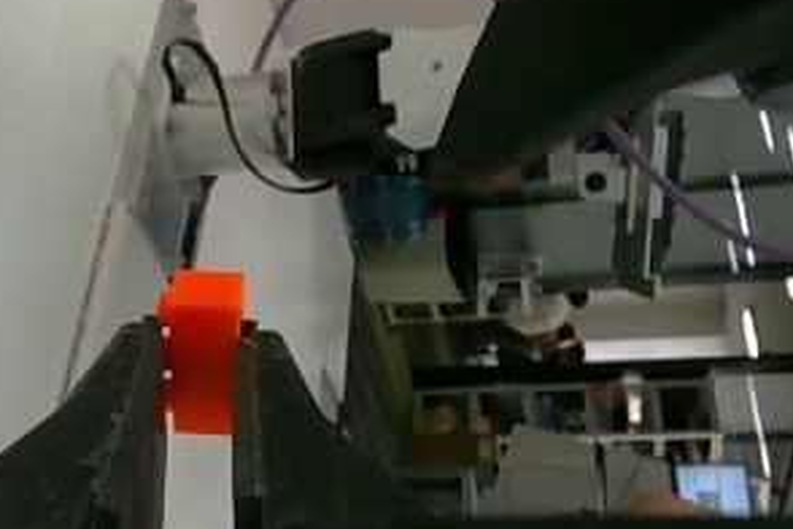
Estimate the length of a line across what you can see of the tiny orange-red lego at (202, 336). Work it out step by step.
True size ≈ 2.2 cm
Opposite edges: (202, 271), (202, 433)
Apparent size = 433 - 271 = 162 px
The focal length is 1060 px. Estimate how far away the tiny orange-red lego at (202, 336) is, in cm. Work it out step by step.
Distance from the camera = focal length * true size / apparent size = 1060 * 2.2 / 162 = 14.4 cm
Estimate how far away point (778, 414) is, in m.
4.991
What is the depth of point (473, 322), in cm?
569.9
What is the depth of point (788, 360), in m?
5.041
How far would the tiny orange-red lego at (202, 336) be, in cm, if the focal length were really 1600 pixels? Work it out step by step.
Distance from the camera = focal length * true size / apparent size = 1600 * 2.2 / 162 = 21.7 cm
